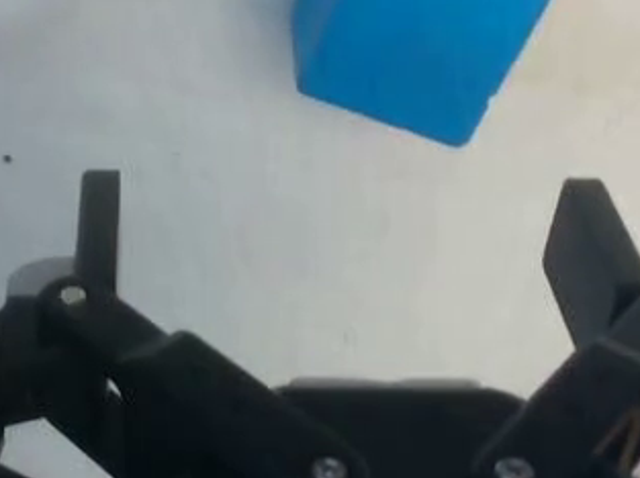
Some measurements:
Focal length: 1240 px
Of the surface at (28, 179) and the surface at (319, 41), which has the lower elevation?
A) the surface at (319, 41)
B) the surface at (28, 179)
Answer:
B) the surface at (28, 179)
